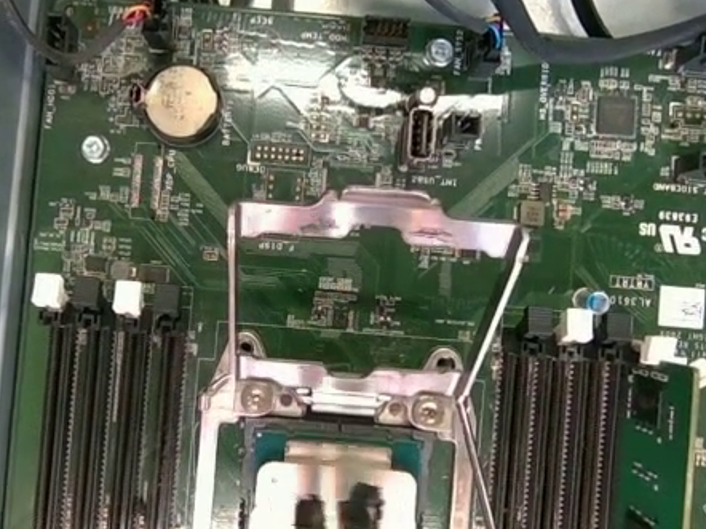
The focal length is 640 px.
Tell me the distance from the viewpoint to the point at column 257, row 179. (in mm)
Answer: 177
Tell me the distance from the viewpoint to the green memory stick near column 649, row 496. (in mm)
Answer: 165
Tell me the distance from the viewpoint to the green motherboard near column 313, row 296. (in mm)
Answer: 178
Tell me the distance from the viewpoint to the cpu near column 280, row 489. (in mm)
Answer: 167
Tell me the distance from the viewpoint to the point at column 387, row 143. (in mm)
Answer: 181
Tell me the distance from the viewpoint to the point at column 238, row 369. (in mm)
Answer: 170
